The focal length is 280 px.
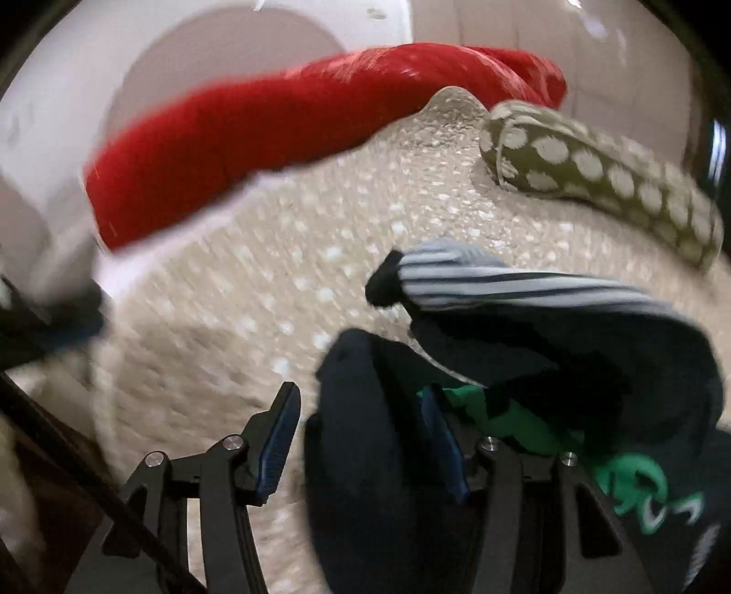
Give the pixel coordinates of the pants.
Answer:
(526,361)

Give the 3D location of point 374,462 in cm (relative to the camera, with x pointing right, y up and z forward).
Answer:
(0.7, -7.1, 12.2)

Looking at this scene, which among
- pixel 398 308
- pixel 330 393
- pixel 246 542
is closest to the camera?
pixel 246 542

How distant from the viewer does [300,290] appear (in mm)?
213

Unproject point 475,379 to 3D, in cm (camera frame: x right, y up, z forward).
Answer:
(6.3, -3.6, 14.2)

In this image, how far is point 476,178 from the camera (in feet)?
1.085

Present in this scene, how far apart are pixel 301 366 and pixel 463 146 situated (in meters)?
0.484

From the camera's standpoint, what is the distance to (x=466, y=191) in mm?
305

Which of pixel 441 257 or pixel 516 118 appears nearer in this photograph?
pixel 441 257

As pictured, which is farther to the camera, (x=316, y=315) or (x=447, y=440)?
(x=316, y=315)

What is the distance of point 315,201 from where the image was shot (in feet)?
0.977

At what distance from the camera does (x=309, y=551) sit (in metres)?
0.098

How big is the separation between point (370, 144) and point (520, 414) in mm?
448

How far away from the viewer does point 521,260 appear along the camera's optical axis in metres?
0.210

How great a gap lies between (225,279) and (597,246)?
14.85 inches

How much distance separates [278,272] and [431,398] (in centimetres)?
17.5

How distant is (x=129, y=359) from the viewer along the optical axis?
6.92 inches

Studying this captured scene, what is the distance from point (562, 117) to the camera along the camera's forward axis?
25.0cm
